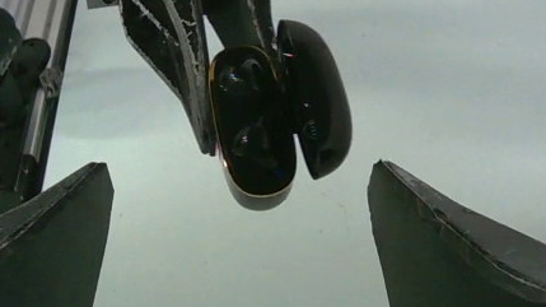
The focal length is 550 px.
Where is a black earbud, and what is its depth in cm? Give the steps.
Position in the image: (273, 107)
Edges: (217, 134), (344, 92)
Apparent size = √((344 − 217)² + (134 − 92)²) = 134 px
True size ≈ 4.0 cm
Distance = focal length × true size ÷ apparent size = 550 × 4.0 ÷ 134 = 16.4 cm
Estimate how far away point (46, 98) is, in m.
0.629
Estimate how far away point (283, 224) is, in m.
0.542
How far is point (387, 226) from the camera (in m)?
0.131
